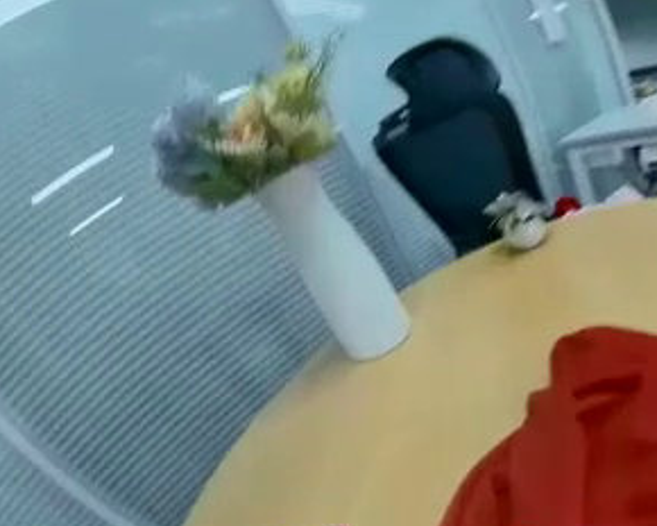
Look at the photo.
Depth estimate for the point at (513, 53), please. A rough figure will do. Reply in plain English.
Maybe 1481 mm.
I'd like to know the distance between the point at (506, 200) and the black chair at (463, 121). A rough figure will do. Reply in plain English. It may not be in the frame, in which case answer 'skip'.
Just about 253 mm.
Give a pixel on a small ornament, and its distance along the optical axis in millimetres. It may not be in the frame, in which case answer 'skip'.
(519, 225), 457 mm
